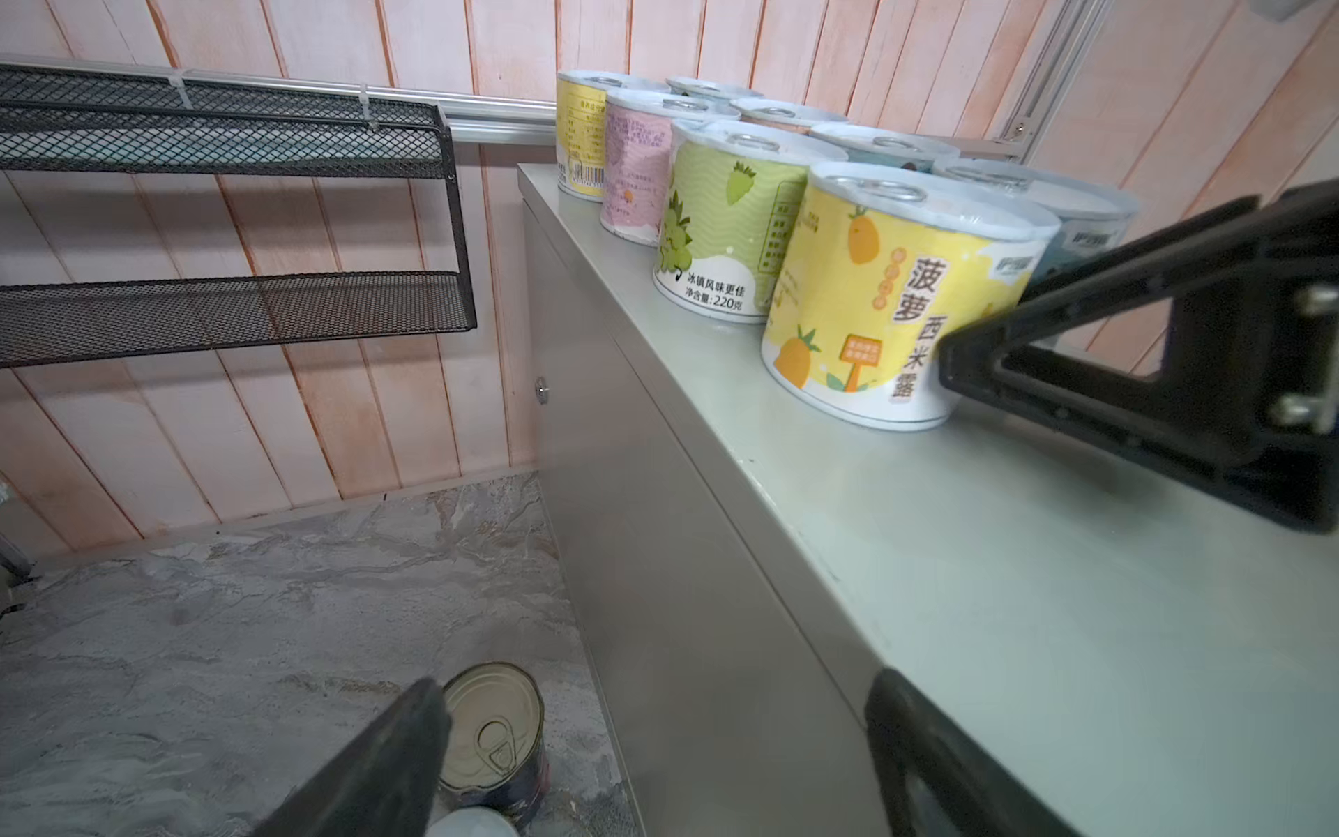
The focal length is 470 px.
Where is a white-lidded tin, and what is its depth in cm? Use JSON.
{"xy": [881, 146], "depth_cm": 22.3}
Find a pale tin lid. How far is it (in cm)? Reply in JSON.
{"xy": [936, 201], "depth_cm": 13.5}
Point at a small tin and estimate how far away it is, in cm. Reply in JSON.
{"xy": [639, 137], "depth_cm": 24.1}
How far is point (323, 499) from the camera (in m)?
0.57
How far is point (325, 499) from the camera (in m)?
0.57
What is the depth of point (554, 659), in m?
0.44
